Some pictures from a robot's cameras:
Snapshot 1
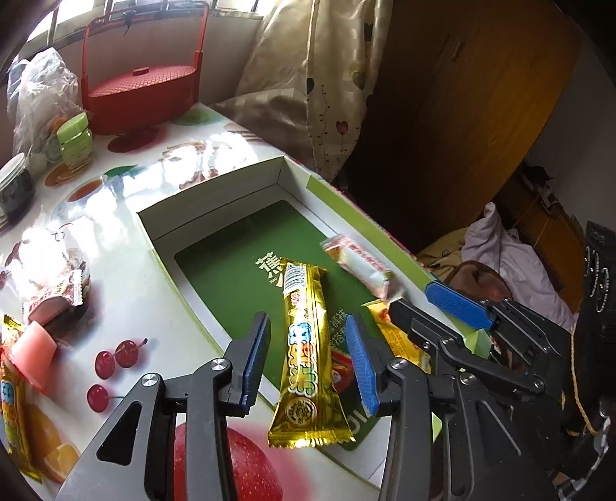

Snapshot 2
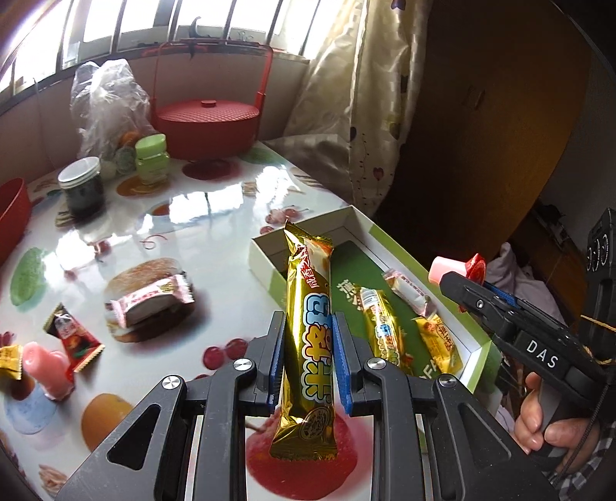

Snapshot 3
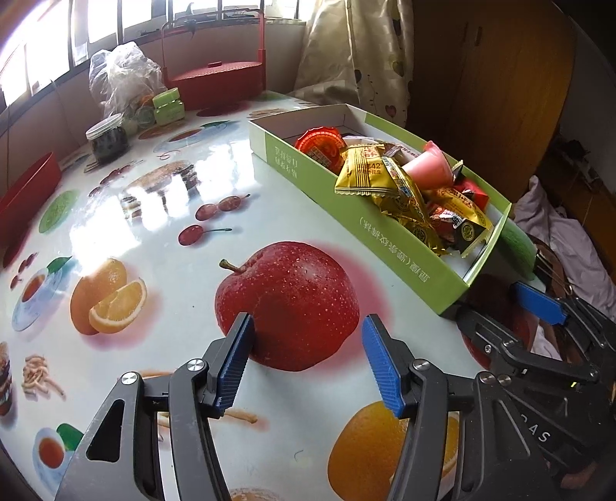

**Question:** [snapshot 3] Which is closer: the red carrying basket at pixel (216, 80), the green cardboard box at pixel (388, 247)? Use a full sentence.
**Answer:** Comparing the red carrying basket at pixel (216, 80) with the green cardboard box at pixel (388, 247), the nearer to the camera is the green cardboard box.

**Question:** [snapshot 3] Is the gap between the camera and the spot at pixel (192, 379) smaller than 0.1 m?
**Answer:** Yes

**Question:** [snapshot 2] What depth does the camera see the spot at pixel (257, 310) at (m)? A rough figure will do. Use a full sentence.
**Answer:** Measured from the camera, the spot at pixel (257, 310) is 0.20 m away.

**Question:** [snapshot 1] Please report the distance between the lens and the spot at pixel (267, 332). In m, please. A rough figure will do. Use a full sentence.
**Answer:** The camera sees the spot at pixel (267, 332) at a depth of 0.11 m.

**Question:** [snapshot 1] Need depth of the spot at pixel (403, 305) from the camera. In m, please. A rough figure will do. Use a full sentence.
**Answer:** Along the camera's viewing axis, the spot at pixel (403, 305) is 0.14 m out.

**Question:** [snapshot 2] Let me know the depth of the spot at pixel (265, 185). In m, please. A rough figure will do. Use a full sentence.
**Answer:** The spot at pixel (265, 185) appears at a camera distance of 0.35 m.

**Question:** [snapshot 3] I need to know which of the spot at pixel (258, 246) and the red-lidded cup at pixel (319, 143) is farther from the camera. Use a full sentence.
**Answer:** From the camera's viewpoint, the farther of the spot at pixel (258, 246) and the red-lidded cup at pixel (319, 143) is the red-lidded cup at pixel (319, 143).

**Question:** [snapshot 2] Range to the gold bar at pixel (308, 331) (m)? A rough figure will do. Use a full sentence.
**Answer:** The depth of the gold bar at pixel (308, 331) is 0.10 m.

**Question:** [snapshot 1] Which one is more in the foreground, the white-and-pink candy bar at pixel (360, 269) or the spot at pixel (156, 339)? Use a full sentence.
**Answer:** Comparing the white-and-pink candy bar at pixel (360, 269) with the spot at pixel (156, 339), the nearer to the camera is the spot at pixel (156, 339).

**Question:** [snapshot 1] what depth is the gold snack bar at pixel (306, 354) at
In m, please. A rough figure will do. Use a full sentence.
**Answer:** The z-distance from the camera to the gold snack bar at pixel (306, 354) is 0.11 m.

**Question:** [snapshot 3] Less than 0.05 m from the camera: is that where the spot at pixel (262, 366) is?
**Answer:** No

